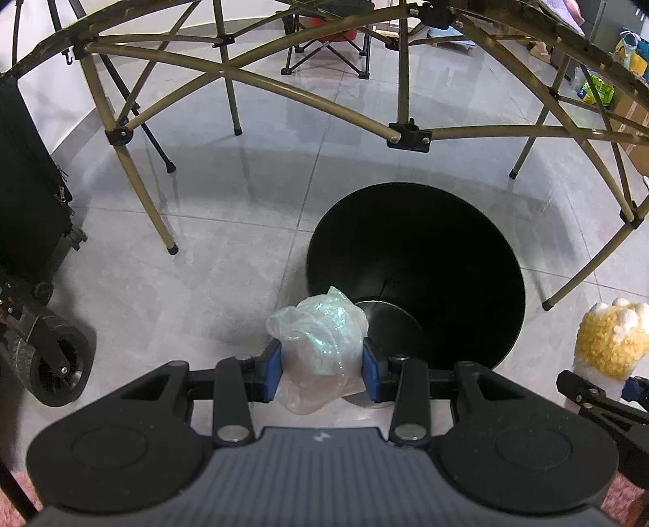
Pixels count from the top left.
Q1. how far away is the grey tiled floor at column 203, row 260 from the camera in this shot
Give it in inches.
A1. about 22.7 in

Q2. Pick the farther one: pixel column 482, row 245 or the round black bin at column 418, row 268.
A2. the round black bin at column 418, row 268

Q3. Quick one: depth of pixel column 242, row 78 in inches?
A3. about 9.9 in

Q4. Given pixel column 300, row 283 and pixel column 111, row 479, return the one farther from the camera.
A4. pixel column 300, row 283

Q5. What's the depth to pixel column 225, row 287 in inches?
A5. about 21.6 in

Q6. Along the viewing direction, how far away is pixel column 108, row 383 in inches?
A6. about 17.3 in

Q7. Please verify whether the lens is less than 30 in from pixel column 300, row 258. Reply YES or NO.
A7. YES

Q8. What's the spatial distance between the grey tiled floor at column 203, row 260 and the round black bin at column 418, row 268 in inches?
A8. about 16.1 in

